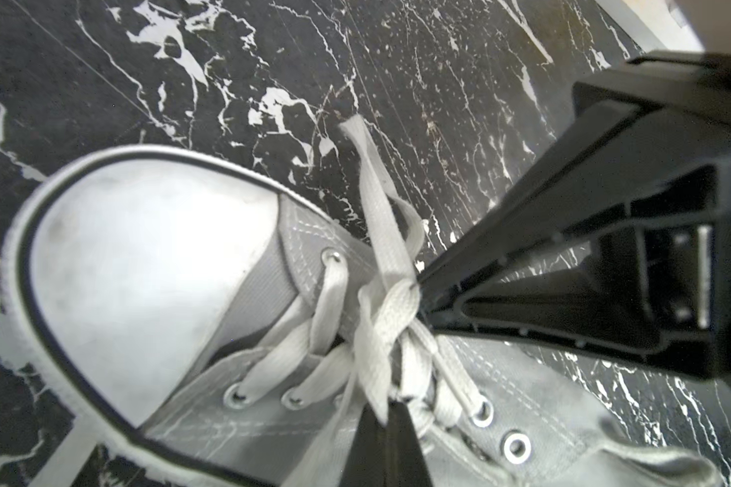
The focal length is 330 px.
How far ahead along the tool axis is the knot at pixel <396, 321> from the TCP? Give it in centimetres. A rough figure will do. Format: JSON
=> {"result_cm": 2}
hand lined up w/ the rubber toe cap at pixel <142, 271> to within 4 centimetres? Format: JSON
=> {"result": false}
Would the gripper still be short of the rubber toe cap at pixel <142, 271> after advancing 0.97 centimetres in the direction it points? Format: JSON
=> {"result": true}
